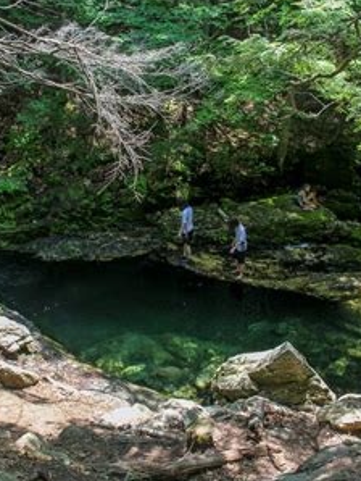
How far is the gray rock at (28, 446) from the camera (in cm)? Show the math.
Endpoints: (14, 445), (44, 445)
Physical size ~ 29.1 cm
Size in the image = 44 - 14 = 30 px
Focal length ~ 640 px
Depth = focal length * physical size / size in the image = 640 * 29.1 / 30 = 620.8 cm
